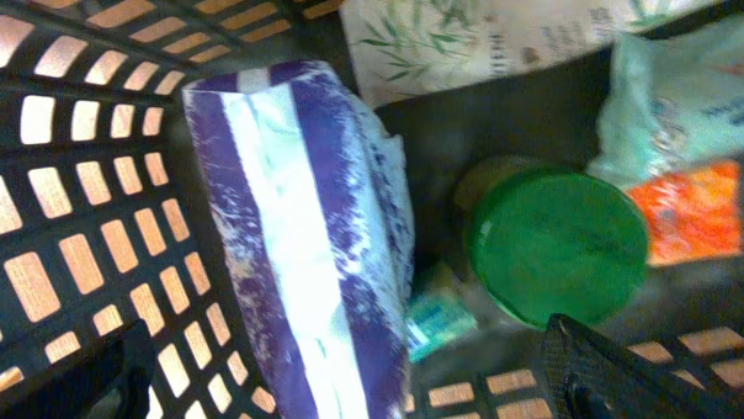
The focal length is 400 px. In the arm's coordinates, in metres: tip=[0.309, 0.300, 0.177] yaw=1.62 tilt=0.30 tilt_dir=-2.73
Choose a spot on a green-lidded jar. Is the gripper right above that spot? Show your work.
Green-lidded jar: at (558, 249)
Spot straight below the gripper: (361, 277)
Error right in the picture ≈ 0.076 m
Error up in the picture ≈ 0.002 m
Picture right, in the arm's axes = (cos(yaw), sin(yaw)) = (cos(1.62), sin(1.62)) = (-0.049, 0.999)
Picture up, in the arm's axes = (-sin(yaw), cos(yaw)) = (-0.999, -0.049)
Move = error right * picture right + error up * picture up = 0.076 * (-0.049, 0.999) + 0.002 * (-0.999, -0.049) = (-0.006, 0.076) m
Target = tip + move = (0.309, 0.300) + (-0.006, 0.076) = (0.303, 0.376) m
Distance to move = sqrt((-0.006)^2 + 0.076^2) = 0.076 m
Lined up (within 0.02 m)? 0.076 >= 0.02, so no
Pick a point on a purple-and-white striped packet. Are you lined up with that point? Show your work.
Purple-and-white striped packet: at (307, 247)
Spot straight below the gripper: (361, 277)
Error right in the picture ≈ -0.018 m
Error up in the picture ≈ 0.011 m
Picture right, in the arm's axes = (cos(yaw), sin(yaw)) = (cos(1.62), sin(1.62)) = (-0.049, 0.999)
Picture up, in the arm's axes = (-sin(yaw), cos(yaw)) = (-0.999, -0.049)
Move = error right * picture right + error up * picture up = -0.018 * (-0.049, 0.999) + 0.011 * (-0.999, -0.049) = (-0.010, -0.019) m
Target = tip + move = (0.309, 0.300) + (-0.010, -0.019) = (0.299, 0.281) m
Distance to move = sqrt((-0.010)^2 + (-0.019)^2) = 0.021 m
Lined up (within 0.02 m)? 0.021 >= 0.02, so no
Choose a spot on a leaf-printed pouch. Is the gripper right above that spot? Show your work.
Leaf-printed pouch: at (498, 31)
Spot straight below the gripper: (361, 277)
Error right in the picture ≈ 0.055 m
Error up in the picture ≈ 0.093 m
Picture right, in the arm's axes = (cos(yaw), sin(yaw)) = (cos(1.62), sin(1.62)) = (-0.049, 0.999)
Picture up, in the arm's axes = (-sin(yaw), cos(yaw)) = (-0.999, -0.049)
Move = error right * picture right + error up * picture up = 0.055 * (-0.049, 0.999) + 0.093 * (-0.999, -0.049) = (-0.096, 0.050) m
Target = tip + move = (0.309, 0.300) + (-0.096, 0.050) = (0.213, 0.350) m
Distance to move = sqrt((-0.096)^2 + 0.050^2) = 0.108 m
Lined up (within 0.02 m)? 0.108 >= 0.02, so no
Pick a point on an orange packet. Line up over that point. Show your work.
Orange packet: at (694, 210)
Spot straight below the gripper: (361, 277)
Error right in the picture ≈ 0.165 m
Error up in the picture ≈ 0.010 m
Picture right, in the arm's axes = (cos(yaw), sin(yaw)) = (cos(1.62), sin(1.62)) = (-0.049, 0.999)
Picture up, in the arm's axes = (-sin(yaw), cos(yaw)) = (-0.999, -0.049)
Move = error right * picture right + error up * picture up = 0.165 * (-0.049, 0.999) + 0.010 * (-0.999, -0.049) = (-0.018, 0.164) m
Target = tip + move = (0.309, 0.300) + (-0.018, 0.164) = (0.291, 0.464) m
Distance to move = sqrt((-0.018)^2 + 0.164^2) = 0.165 m
Lined up already (within 0.02 m)? 0.165 >= 0.02, so no
